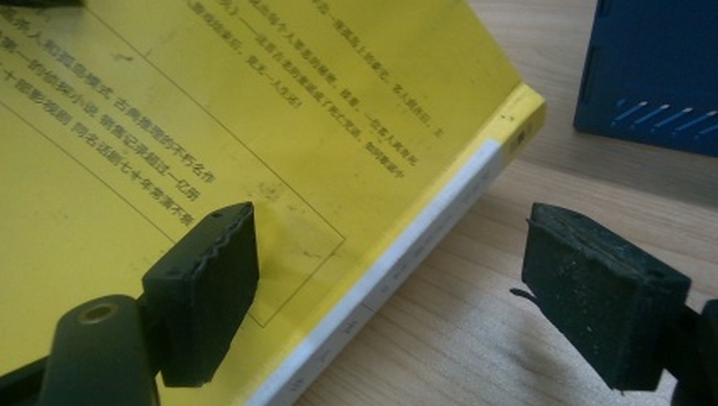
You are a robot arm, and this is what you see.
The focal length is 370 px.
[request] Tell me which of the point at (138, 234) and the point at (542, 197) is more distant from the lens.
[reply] point at (542, 197)
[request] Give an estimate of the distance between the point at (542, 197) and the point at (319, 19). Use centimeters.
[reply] 10.6
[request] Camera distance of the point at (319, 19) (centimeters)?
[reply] 10.5
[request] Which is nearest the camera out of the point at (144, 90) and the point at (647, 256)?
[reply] point at (647, 256)
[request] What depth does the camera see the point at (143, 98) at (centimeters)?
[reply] 9.9
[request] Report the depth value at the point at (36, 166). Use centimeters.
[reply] 9.6
